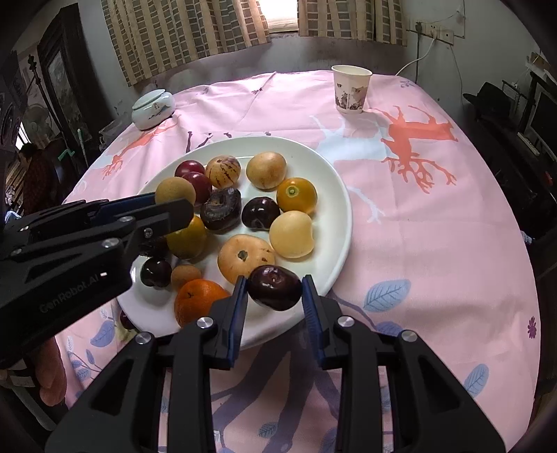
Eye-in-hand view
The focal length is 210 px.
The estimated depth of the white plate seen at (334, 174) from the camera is 199 mm.
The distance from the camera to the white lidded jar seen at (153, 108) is 438 mm.
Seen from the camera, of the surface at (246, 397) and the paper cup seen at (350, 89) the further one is the paper cup seen at (350, 89).
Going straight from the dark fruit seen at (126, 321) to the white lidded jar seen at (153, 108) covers 529 mm.
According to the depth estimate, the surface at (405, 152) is 244 mm from the camera.
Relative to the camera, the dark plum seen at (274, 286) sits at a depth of 107 mm.
